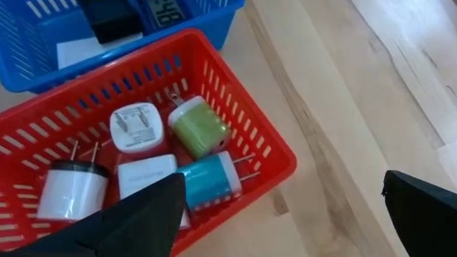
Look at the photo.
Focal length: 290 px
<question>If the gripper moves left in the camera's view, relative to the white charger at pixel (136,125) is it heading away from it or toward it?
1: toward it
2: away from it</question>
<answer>1</answer>
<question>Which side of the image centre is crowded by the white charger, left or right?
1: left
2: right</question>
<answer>1</answer>
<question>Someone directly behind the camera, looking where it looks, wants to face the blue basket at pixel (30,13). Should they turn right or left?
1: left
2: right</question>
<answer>1</answer>
